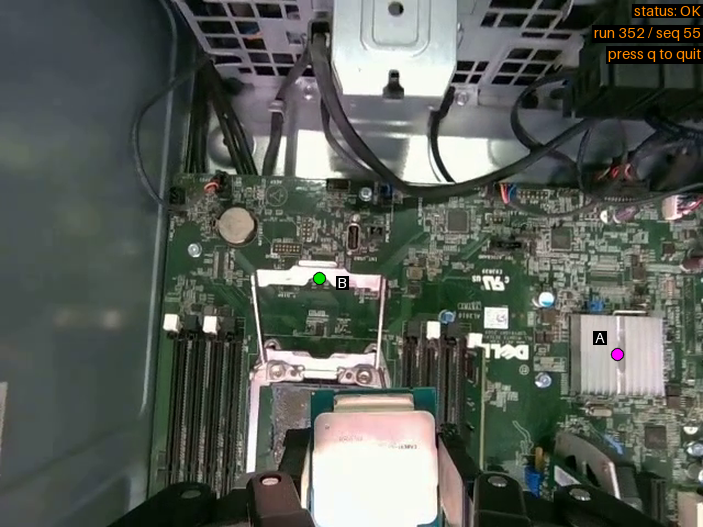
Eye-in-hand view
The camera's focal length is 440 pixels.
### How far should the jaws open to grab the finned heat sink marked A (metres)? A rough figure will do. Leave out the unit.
0.05

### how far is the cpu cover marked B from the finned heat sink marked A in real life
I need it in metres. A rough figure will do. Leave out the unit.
0.16

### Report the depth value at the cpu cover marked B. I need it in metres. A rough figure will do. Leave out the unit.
0.24

